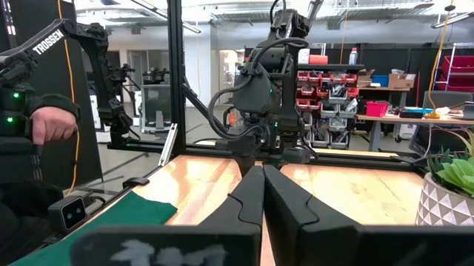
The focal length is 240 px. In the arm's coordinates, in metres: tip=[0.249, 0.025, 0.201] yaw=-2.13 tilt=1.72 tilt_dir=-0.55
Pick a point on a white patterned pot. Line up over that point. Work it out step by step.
White patterned pot: at (445, 207)
Going straight down, the gripper lands: below the picture
Error right in the picture ≈ 0.248 m
Error up in the picture ≈ 0.169 m
Picture right, in the arm's axes = (cos(yaw), sin(yaw)) = (cos(-2.13), sin(-2.13)) = (-0.531, -0.848)
Picture up, in the arm's axes = (-sin(yaw), cos(yaw)) = (0.848, -0.531)
Move = error right * picture right + error up * picture up = 0.248 * (-0.531, -0.848) + 0.169 * (0.848, -0.531) = (0.012, -0.300) m
Goal = tip + move = (0.249, 0.025) + (0.012, -0.300) = (0.261, -0.275) m
Distance to move = sqrt(0.012^2 + (-0.300)^2) = 0.300 m
Lined up before moving (within 0.02 m)? 0.300 >= 0.02, so no
